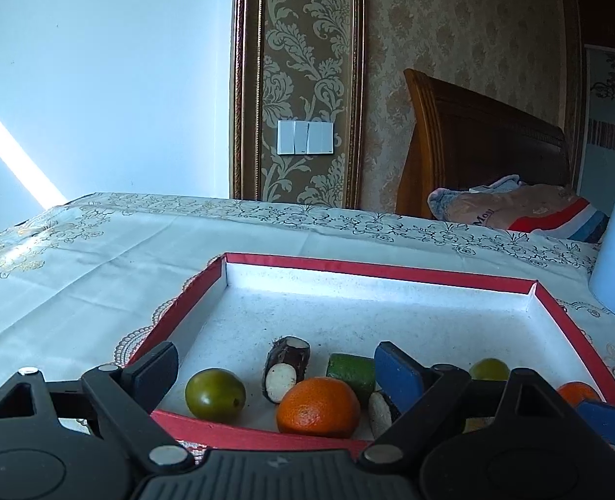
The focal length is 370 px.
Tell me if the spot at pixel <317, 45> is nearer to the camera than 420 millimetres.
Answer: Nope.
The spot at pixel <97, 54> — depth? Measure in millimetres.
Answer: 661 millimetres.
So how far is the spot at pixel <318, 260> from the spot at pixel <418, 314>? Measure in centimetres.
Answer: 10.5 centimetres.
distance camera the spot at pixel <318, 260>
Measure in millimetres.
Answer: 337 millimetres.
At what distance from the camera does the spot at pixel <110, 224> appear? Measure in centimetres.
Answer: 50.2 centimetres.
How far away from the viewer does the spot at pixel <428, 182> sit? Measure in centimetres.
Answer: 117.5 centimetres.
